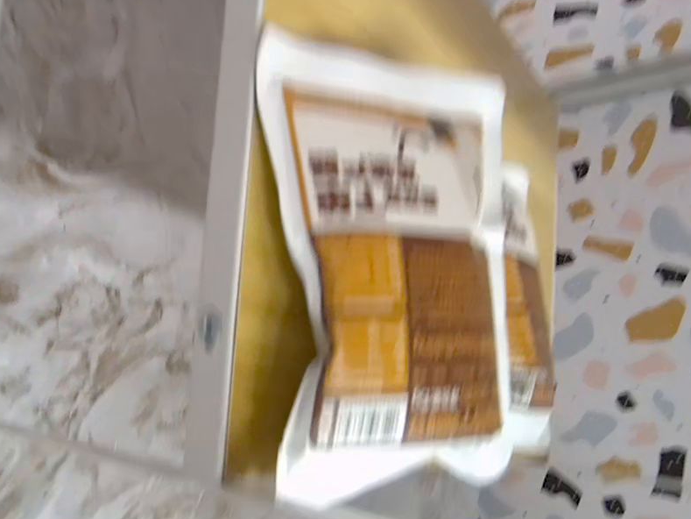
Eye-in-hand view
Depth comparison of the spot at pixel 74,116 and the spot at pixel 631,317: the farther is the spot at pixel 631,317.
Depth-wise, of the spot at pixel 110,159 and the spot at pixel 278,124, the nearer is the spot at pixel 278,124.
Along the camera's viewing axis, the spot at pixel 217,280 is 15 centimeters out.
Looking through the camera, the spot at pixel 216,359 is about 15 centimeters away.
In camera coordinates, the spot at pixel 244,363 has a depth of 15 centimeters.
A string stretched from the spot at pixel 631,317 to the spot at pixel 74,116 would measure 73 centimeters.
